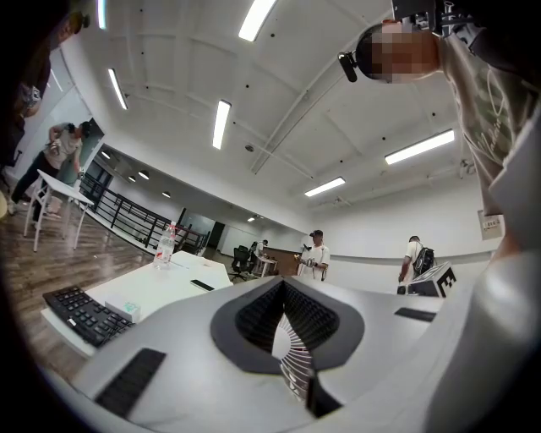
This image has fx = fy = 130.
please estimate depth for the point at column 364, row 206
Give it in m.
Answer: 3.170m.
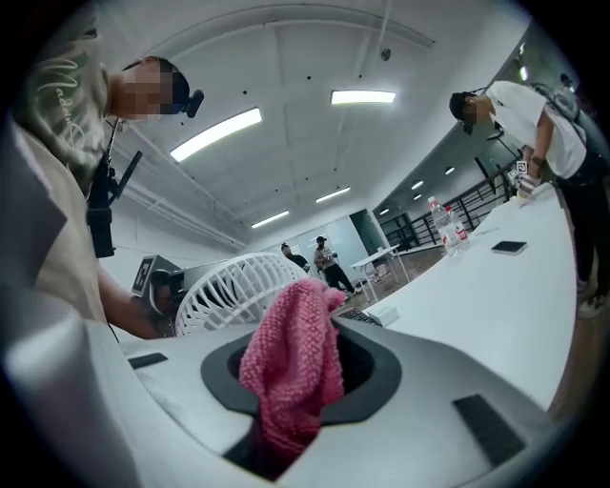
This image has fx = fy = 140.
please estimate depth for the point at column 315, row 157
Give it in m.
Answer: 3.532m.
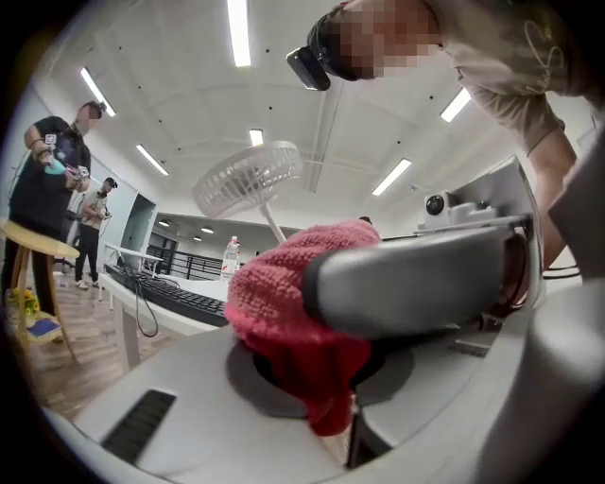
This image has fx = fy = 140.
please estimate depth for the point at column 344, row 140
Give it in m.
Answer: 2.466m.
